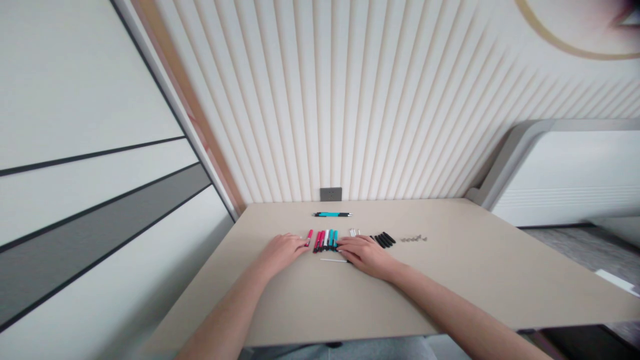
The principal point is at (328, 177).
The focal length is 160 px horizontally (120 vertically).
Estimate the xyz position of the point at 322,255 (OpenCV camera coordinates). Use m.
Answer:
(-0.015, 0.269, 0.410)

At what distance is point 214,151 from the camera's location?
1.672 ft

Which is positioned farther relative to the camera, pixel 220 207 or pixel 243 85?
pixel 220 207

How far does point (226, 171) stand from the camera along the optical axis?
0.558 metres

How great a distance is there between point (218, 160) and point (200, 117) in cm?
17.1

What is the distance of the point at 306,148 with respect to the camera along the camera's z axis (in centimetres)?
52.0

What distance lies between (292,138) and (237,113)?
168mm

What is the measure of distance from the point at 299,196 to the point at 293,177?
11.8 centimetres

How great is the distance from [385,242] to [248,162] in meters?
0.542

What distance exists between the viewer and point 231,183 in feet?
1.927

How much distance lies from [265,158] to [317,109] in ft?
0.862

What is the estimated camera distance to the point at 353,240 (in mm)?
426

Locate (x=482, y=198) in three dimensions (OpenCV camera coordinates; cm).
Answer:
(62.5, 11.2, 64.1)

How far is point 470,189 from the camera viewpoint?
694mm

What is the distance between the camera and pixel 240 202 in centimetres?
65.9

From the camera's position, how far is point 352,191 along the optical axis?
650 mm

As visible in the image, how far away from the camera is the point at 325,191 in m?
0.631

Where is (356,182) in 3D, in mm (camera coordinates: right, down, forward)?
(111, 26, 622)

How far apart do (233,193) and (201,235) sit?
0.671 feet
